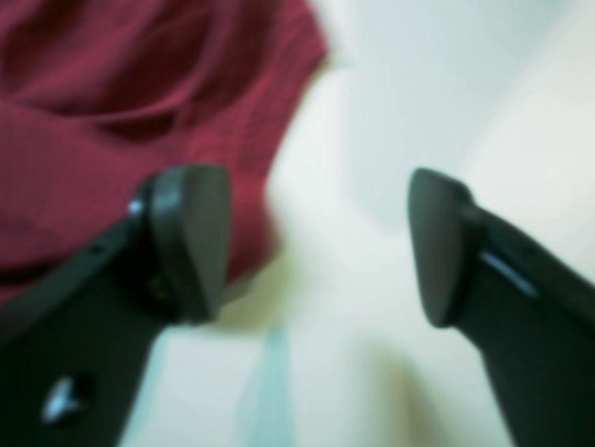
1. Please give distance of pixel (437, 75) from pixel (305, 404). (Unit: m)
0.202 m
2. I'd like the distance from the camera to pixel (420, 435). (Unit: m)
0.190 m
3. In the actual world, pixel (229, 110) is how far from pixel (420, 435) (m)?
0.202 m
4. Is pixel (437, 75) set back farther from the camera than pixel (305, 404)? (yes/no)
Yes
